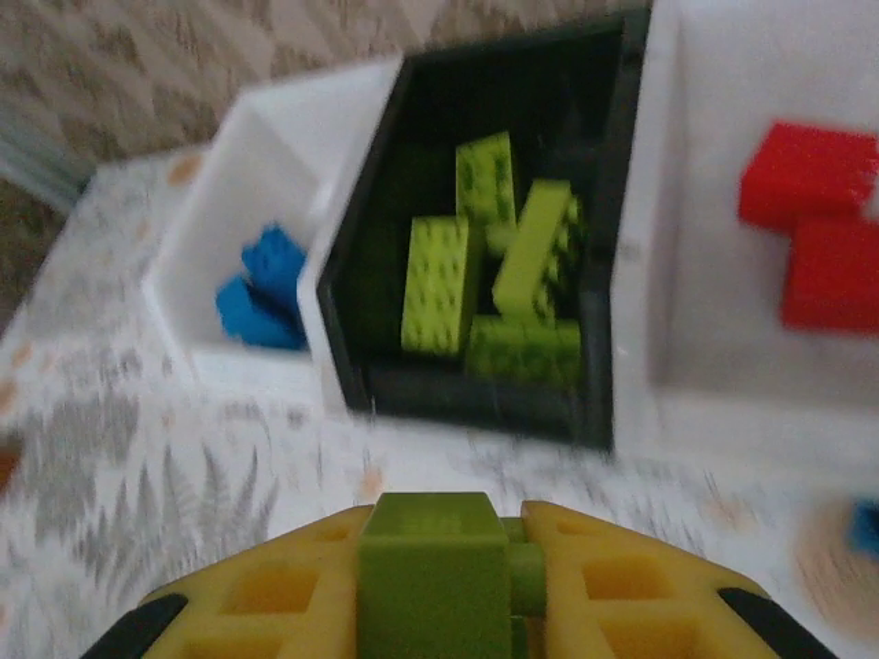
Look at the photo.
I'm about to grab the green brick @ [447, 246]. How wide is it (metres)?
Around 0.034 m across.
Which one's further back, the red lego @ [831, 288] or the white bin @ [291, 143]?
The white bin is farther.
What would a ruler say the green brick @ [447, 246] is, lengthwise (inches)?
It measures roughly 2.6 in.
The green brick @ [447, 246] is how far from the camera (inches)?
Somewhere near 10.0 in.
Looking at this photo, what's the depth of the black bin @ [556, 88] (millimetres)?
That's 258 mm.
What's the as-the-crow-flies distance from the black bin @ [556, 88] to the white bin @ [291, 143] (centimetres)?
My estimate is 17.7 cm.
